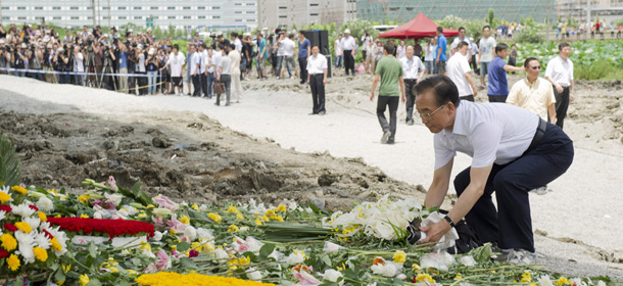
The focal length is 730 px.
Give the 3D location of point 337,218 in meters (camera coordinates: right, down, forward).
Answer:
(0.16, 0.46, 4.48)

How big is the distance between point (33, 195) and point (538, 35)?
4625 cm

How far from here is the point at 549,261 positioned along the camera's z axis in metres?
5.03

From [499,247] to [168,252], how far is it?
221 centimetres

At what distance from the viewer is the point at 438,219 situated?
4387mm

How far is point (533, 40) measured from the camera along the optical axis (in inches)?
1843

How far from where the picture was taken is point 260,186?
8.13 m

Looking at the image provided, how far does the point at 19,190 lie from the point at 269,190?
175 inches

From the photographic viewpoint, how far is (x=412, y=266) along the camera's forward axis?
382 cm

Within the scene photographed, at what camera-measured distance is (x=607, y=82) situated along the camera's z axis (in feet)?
71.2

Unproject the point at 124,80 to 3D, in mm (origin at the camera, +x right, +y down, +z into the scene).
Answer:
(-6269, -2101, 24484)

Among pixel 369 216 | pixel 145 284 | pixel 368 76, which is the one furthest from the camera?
pixel 368 76

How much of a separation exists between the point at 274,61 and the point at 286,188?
21.9 meters

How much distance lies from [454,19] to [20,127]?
47.4m

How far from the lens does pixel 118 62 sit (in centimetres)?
2445

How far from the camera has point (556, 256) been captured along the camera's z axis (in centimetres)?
554

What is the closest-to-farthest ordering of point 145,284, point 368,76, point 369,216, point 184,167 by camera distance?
1. point 145,284
2. point 369,216
3. point 184,167
4. point 368,76

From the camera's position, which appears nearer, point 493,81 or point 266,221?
point 266,221

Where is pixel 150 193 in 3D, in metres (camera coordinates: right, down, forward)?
(-1.62, 0.51, 7.38)

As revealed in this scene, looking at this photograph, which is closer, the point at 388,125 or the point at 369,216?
the point at 369,216

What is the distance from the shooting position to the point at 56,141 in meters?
10.2

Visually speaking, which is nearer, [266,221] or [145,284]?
[145,284]

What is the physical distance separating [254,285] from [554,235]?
4.43 meters
